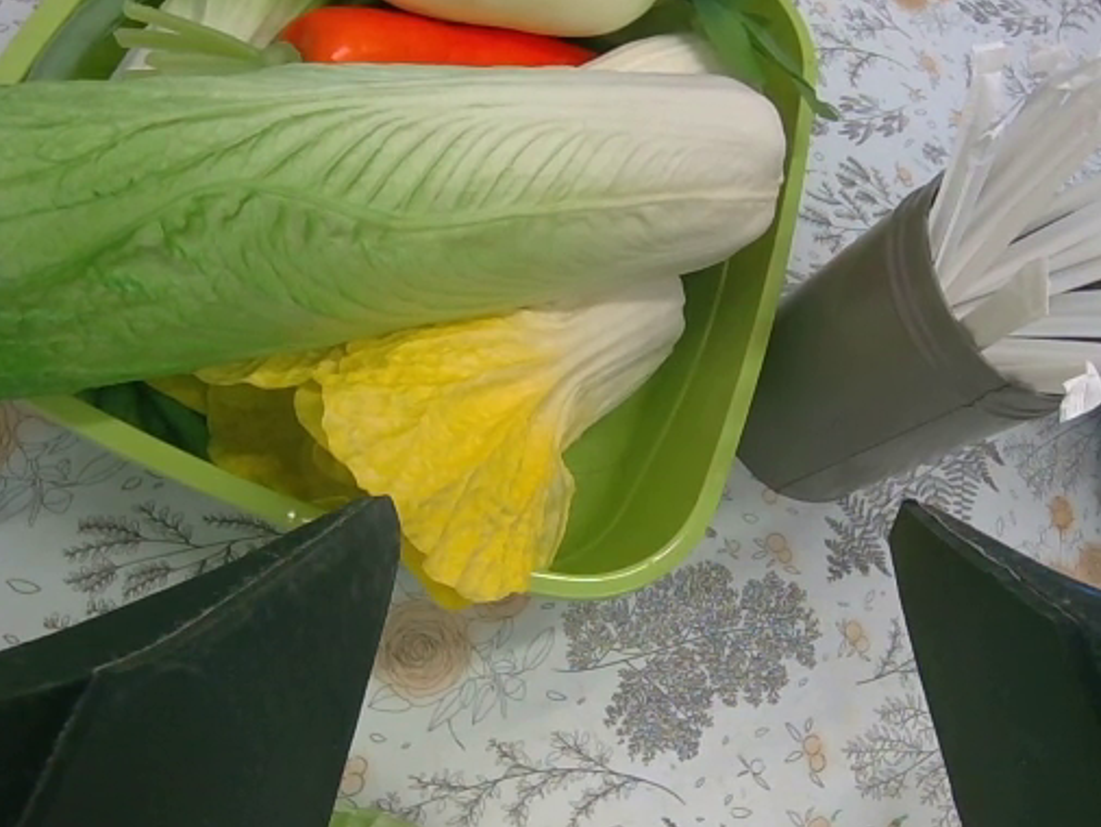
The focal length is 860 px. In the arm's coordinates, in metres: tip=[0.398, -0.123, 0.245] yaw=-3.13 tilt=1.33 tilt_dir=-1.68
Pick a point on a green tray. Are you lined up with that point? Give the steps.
Green tray: at (653, 464)
Going straight down, the gripper lands at: (405, 673)
Error right in the picture ~ 0.089 m
Error up in the picture ~ 0.090 m
Picture right, in the arm's axes = (cos(yaw), sin(yaw)) = (cos(-3.13), sin(-3.13)) = (-1.000, -0.012)
Picture up, in the arm's axes = (-sin(yaw), cos(yaw)) = (0.012, -1.000)
Move = error right * picture right + error up * picture up = 0.089 * (-1.000, -0.012) + 0.090 * (0.012, -1.000) = (-0.088, -0.091) m
Target = tip + move = (0.398, -0.123) + (-0.088, -0.091) = (0.310, -0.214) m
Length of the move = sqrt((-0.088)**2 + (-0.091)**2) = 0.127 m
Lined up (within 0.02 m)? 0.127 >= 0.02, so no
